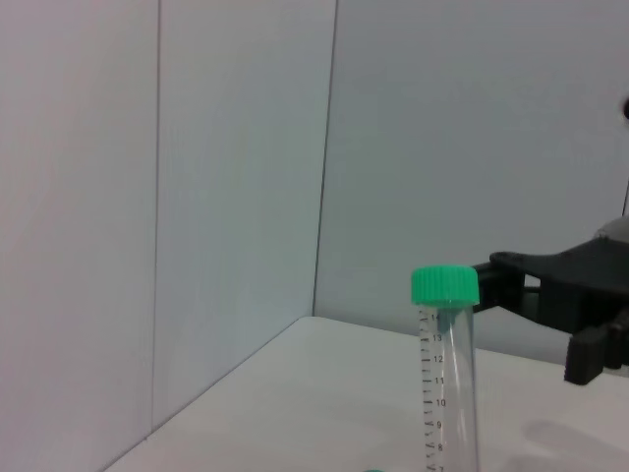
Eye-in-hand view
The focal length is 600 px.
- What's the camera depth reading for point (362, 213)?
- Roughly 846 mm
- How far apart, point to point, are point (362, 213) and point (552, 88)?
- Roughly 288 mm
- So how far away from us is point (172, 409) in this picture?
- Roughly 573 mm
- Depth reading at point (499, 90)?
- Roughly 755 mm
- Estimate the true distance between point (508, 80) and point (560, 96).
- Roughly 65 mm
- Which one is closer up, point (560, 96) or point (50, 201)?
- Point (50, 201)
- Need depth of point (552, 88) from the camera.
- Roughly 733 mm
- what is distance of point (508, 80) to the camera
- Roughly 749 mm
